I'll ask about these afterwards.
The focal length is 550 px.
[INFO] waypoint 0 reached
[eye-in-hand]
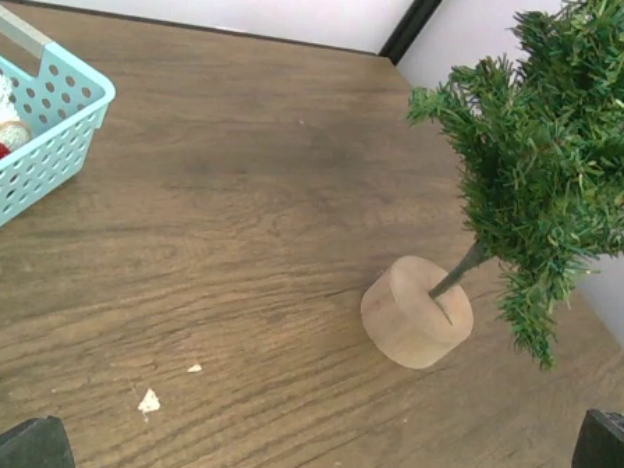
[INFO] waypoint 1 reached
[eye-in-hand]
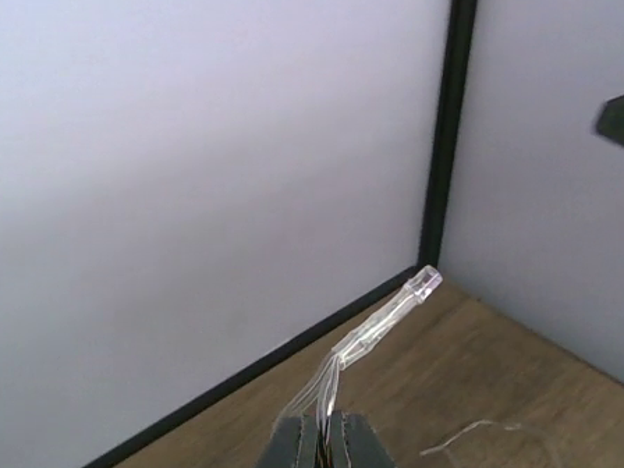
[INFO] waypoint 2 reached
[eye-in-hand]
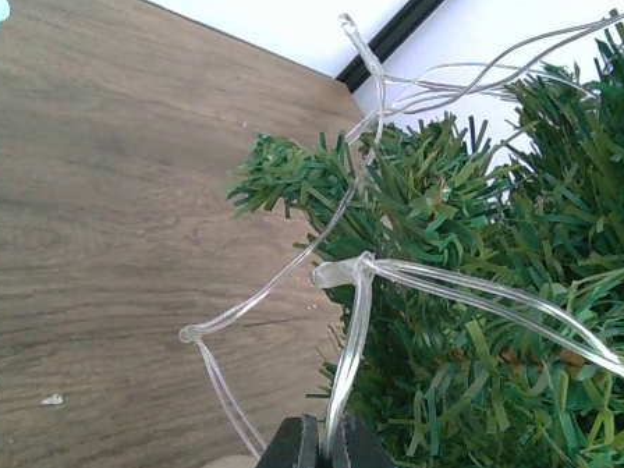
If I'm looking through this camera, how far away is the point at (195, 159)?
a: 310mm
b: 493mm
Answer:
b
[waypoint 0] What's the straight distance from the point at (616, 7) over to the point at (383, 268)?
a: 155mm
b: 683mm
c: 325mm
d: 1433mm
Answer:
c
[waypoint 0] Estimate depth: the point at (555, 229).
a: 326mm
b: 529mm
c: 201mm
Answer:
a
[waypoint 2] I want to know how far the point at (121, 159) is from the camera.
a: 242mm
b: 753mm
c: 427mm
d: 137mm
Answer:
c
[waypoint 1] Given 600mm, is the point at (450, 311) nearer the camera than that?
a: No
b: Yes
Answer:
a
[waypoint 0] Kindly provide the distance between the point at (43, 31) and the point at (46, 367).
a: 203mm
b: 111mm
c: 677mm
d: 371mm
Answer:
d
